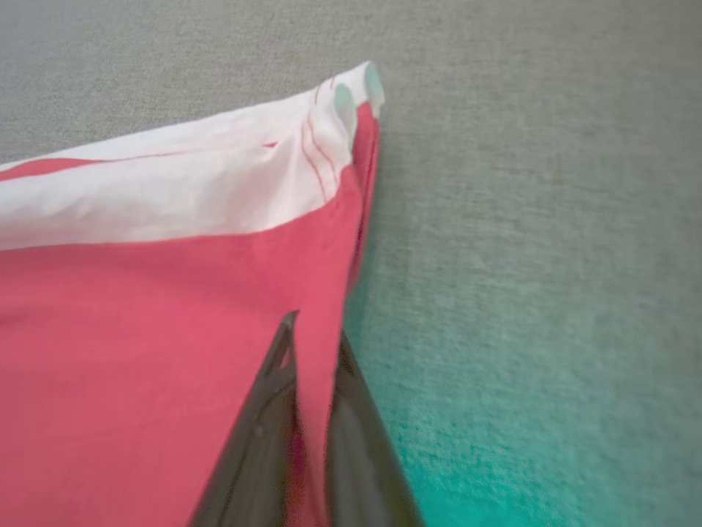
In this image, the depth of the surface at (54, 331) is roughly 102 millimeters.
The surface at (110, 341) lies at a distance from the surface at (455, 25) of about 172 millimeters.
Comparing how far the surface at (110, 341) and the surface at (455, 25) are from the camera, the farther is the surface at (455, 25).
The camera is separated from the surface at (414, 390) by 99 millimeters.
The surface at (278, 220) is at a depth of 104 millimeters.
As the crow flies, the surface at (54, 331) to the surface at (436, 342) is 118 millimeters.
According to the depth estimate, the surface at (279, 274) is 100 millimeters from the camera.
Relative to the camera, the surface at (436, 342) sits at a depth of 103 millimeters.
